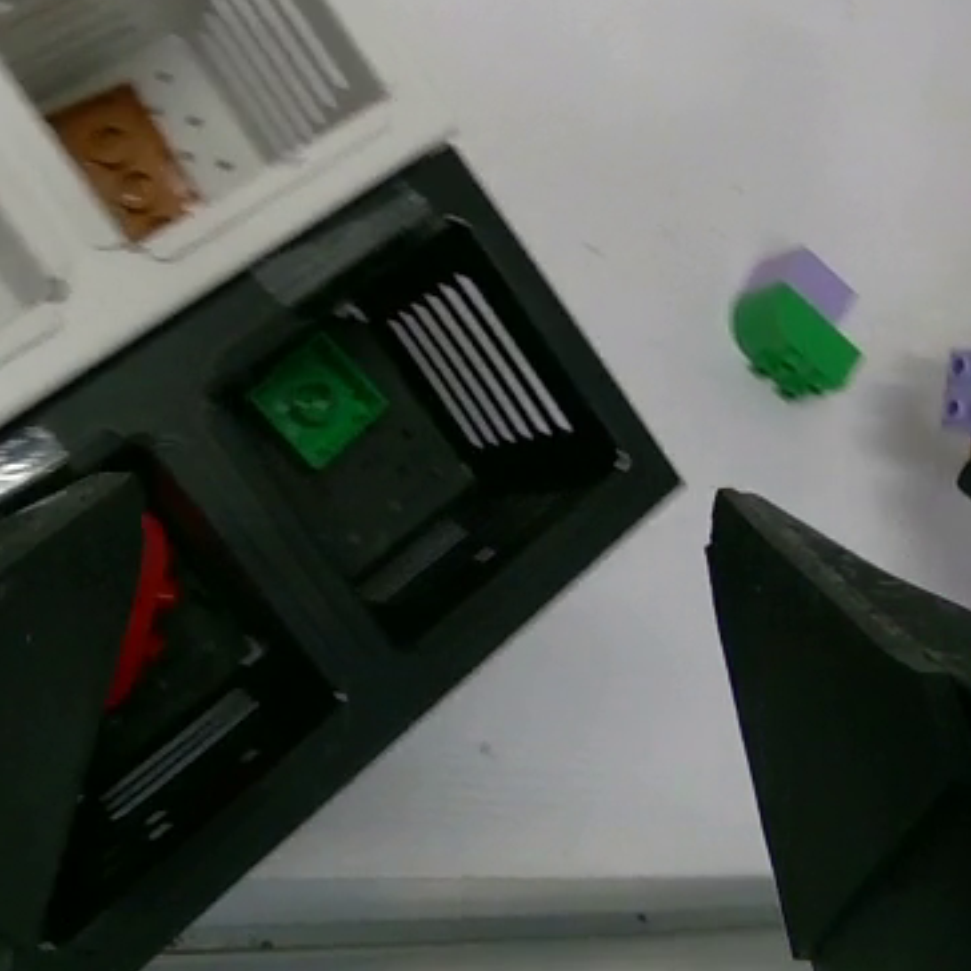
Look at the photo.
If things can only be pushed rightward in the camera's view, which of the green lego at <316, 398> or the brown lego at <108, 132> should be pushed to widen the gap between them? the green lego
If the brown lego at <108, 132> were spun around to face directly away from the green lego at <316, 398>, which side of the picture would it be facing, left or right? left
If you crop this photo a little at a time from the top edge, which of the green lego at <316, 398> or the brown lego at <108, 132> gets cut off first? the brown lego
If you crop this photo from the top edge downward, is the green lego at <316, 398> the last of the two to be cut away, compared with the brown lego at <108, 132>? yes
